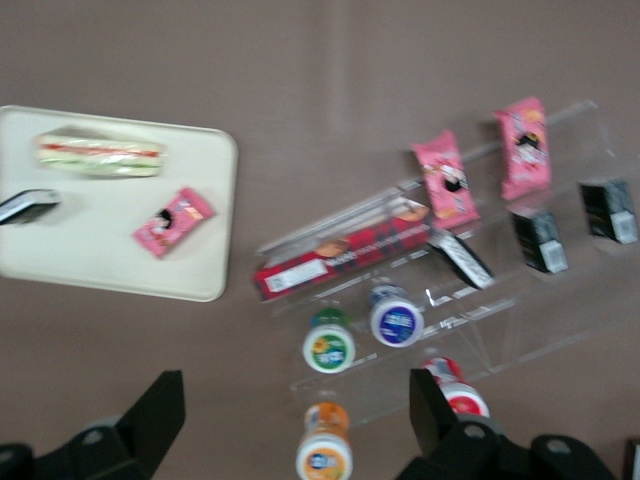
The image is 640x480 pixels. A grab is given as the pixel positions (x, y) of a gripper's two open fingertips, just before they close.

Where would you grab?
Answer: [[297, 338], [361, 343]]

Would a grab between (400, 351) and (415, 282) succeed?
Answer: Yes

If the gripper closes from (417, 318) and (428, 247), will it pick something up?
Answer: No

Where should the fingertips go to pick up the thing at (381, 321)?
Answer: [[362, 326], [424, 303]]

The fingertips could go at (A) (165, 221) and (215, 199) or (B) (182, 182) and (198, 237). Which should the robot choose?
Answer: B

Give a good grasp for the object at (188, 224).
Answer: [[161, 205], [192, 240]]

